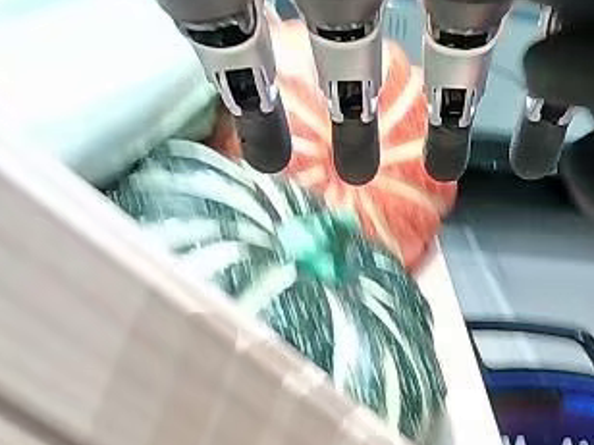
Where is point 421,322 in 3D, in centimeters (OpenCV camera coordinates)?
(6.7, 5.5, 32.0)

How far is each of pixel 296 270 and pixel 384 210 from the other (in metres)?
0.19

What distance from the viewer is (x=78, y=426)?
0.21 metres

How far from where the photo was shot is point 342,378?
0.25m

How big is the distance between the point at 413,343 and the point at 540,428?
25.9 cm

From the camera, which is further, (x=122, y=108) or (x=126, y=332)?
(x=122, y=108)

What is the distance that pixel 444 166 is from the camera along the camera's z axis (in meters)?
0.18

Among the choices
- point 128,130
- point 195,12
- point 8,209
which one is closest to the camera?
point 195,12

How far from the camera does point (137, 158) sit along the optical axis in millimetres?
270

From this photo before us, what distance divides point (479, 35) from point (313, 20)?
0.04m

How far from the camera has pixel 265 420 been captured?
7.79 inches

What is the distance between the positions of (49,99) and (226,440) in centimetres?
14.1

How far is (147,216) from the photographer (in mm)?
258

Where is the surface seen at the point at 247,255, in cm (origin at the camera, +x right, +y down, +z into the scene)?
(-2.1, 1.5, 26.7)

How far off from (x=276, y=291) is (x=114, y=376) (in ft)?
0.27

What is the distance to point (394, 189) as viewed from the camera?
0.45 m

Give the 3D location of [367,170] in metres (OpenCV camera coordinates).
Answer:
(0.020, -0.015, 0.175)

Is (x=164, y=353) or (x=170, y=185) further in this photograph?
(x=170, y=185)

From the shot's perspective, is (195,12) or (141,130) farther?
(141,130)

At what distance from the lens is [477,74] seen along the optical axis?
0.510ft

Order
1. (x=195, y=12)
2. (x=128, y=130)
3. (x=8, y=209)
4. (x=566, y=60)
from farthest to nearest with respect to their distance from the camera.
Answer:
(x=128, y=130), (x=8, y=209), (x=195, y=12), (x=566, y=60)

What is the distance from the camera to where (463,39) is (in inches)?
5.76
